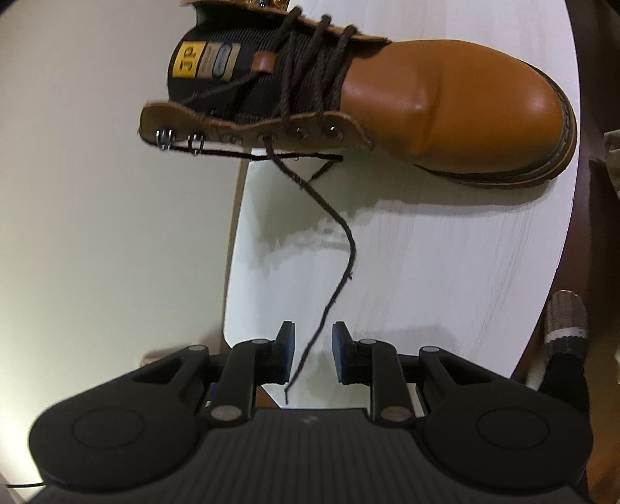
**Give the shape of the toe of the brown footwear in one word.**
Rounded

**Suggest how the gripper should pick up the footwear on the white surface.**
Grip the ankle collar firmly

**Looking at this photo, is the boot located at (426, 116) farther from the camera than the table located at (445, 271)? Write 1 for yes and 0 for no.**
0

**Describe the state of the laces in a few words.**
Untied, with a loose end hanging

